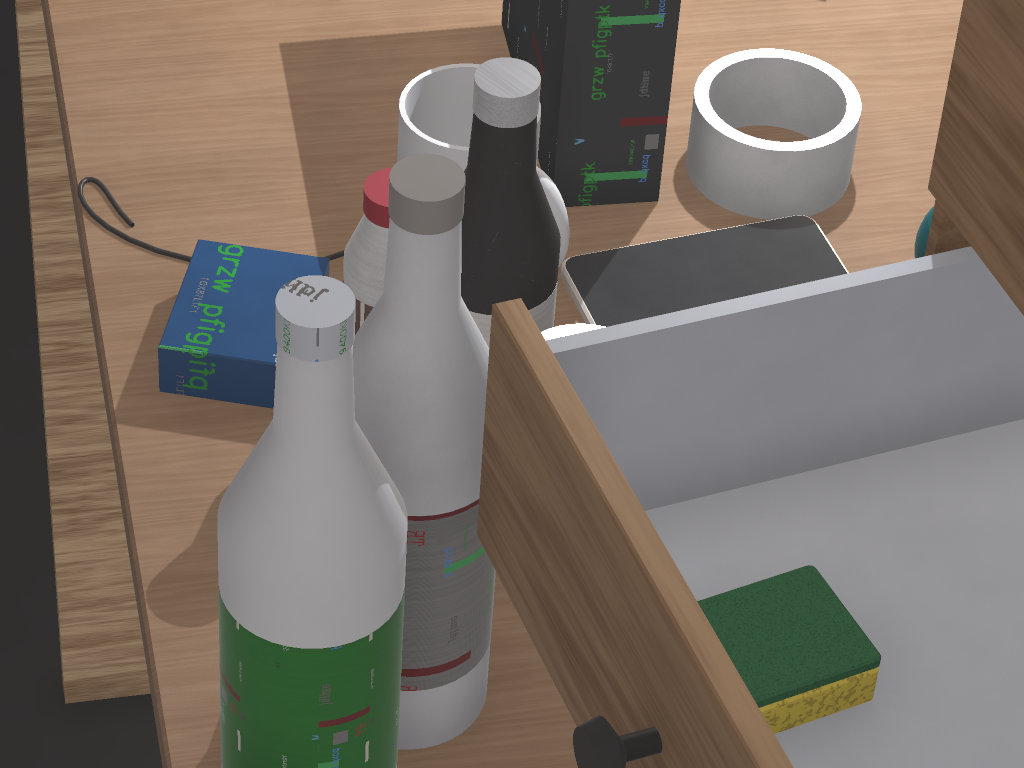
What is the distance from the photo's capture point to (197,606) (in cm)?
142.1

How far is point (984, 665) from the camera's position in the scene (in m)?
1.218

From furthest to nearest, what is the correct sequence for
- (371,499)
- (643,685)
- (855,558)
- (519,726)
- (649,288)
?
(649,288), (519,726), (855,558), (371,499), (643,685)

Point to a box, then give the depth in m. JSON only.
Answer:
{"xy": [229, 323], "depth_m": 1.520}

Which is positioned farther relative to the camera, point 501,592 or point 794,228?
point 794,228

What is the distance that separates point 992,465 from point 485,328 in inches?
10.00

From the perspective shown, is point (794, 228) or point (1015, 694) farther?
point (794, 228)

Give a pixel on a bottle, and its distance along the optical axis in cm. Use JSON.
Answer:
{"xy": [311, 563], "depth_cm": 117.6}

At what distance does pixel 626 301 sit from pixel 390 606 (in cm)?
40.9

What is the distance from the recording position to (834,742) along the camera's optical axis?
118.4 cm

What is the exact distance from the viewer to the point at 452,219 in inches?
46.75

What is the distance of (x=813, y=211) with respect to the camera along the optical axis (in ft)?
5.437

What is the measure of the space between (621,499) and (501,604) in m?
0.346

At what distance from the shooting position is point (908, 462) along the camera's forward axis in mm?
1303

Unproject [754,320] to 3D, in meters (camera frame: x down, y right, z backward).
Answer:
(-0.026, 0.098, -1.218)

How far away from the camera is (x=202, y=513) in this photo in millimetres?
1466

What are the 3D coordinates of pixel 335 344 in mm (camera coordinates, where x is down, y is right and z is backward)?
(-15, -66, -1127)

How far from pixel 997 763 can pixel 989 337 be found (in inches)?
7.73

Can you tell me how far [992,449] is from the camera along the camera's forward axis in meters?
1.311
